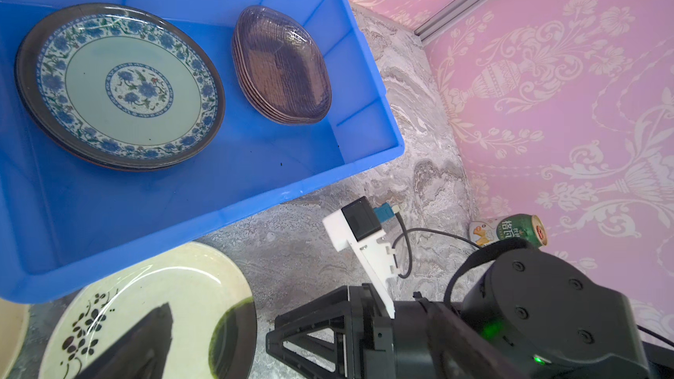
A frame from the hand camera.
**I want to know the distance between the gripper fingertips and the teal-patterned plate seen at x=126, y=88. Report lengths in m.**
~0.241 m

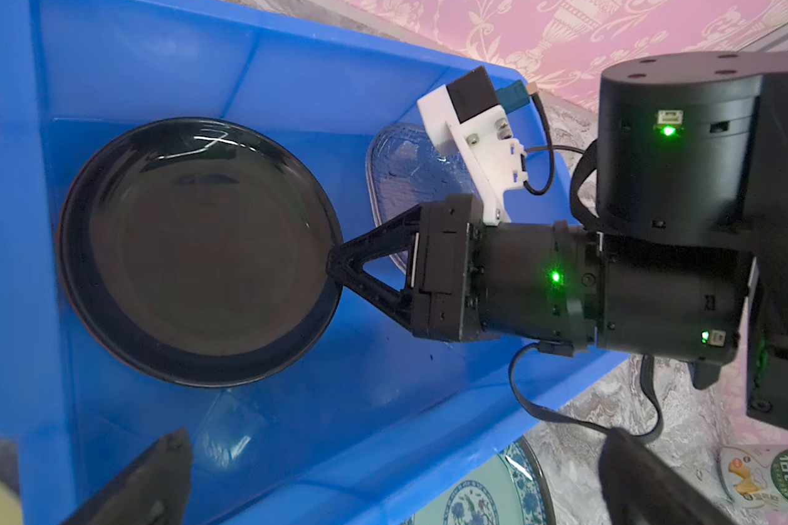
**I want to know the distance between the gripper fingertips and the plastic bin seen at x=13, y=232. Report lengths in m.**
~0.136 m

